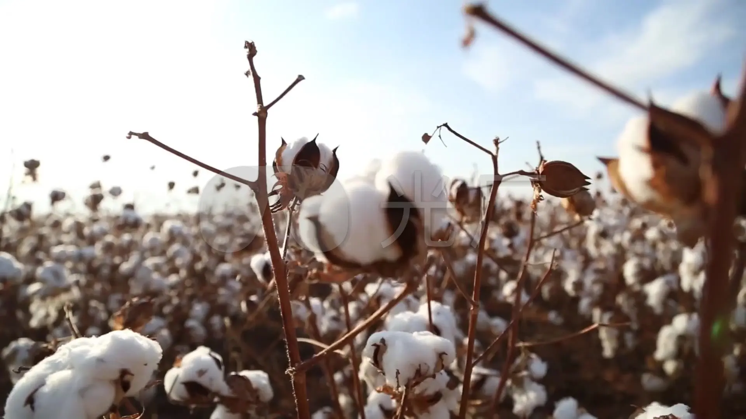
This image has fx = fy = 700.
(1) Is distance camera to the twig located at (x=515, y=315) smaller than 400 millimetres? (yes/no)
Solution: no
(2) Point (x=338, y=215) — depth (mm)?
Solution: 420 millimetres
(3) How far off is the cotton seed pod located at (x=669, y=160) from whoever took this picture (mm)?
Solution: 329 millimetres
